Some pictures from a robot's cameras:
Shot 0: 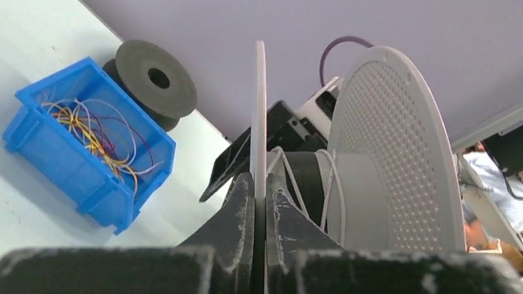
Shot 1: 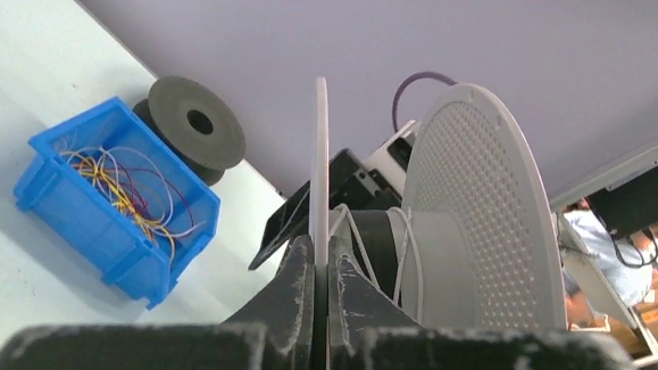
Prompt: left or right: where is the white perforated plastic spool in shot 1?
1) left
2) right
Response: 2) right

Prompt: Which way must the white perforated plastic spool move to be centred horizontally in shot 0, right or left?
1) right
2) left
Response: 2) left

